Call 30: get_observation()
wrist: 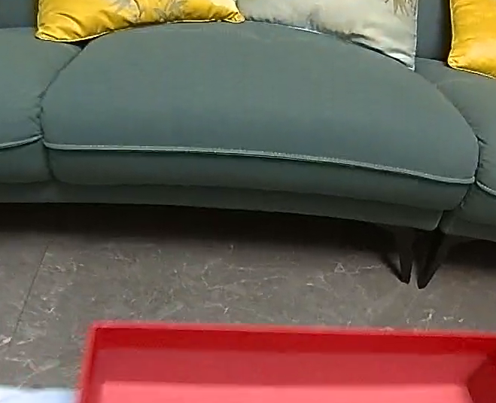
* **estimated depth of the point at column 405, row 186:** 0.72m.
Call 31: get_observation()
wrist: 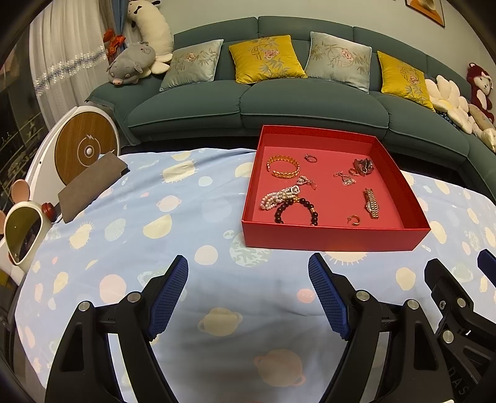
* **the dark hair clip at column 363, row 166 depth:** 0.31m.
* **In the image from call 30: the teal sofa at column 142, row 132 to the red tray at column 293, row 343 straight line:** 0.49m.
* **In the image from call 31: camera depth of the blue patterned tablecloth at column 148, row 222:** 0.27m.
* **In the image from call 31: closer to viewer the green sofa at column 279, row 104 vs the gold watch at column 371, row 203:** The gold watch.
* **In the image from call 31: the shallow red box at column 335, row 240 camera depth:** 0.19m.
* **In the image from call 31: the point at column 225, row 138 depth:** 1.07m.
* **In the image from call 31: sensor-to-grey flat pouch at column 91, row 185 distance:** 0.34m.
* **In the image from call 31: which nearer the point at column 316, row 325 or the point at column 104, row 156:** The point at column 316, row 325.
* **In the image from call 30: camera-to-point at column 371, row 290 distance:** 0.92m.
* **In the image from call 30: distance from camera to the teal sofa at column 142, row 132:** 0.65m.
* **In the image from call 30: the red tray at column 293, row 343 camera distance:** 0.23m.
